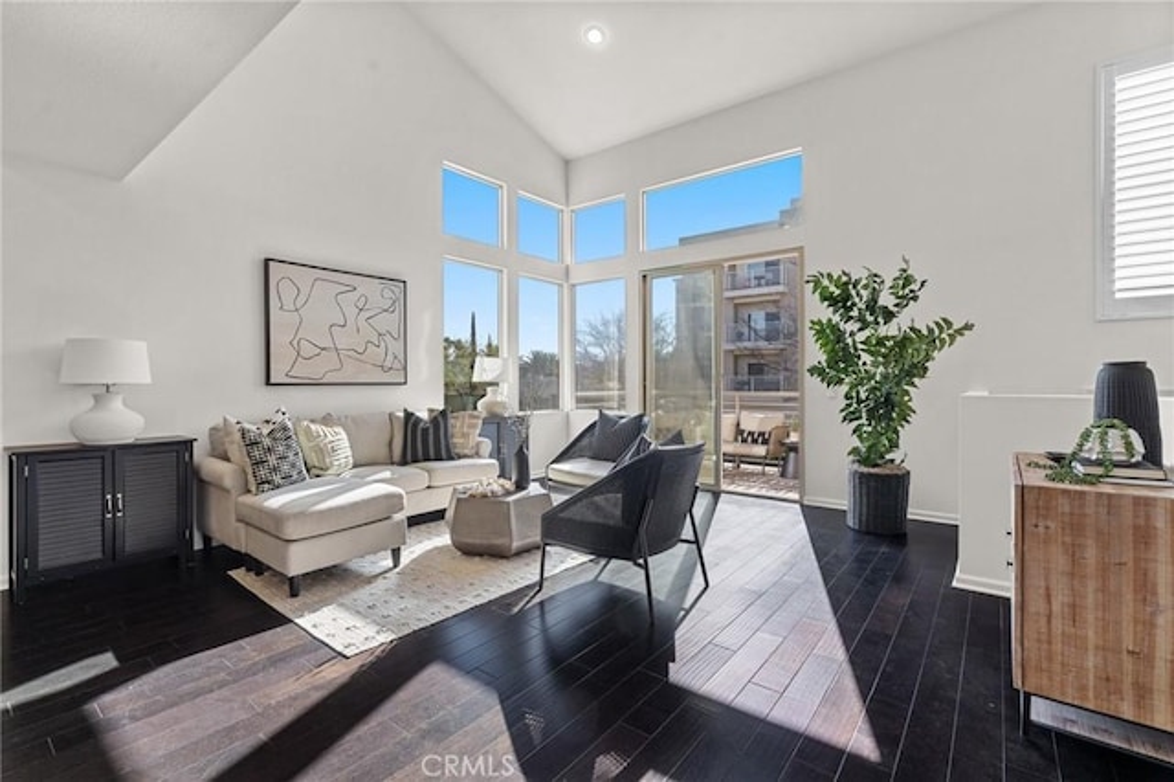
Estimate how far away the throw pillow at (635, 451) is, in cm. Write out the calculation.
Edges: (607, 471), (655, 444)
Real size ≈ 39.1 cm
Apparent size = √((655 - 607)² + (471 - 444)²) = 55 px
Focal length ≈ 550 px
Distance = focal length · real size / apparent size = 550 · 39.1 / 55 = 391.0 cm
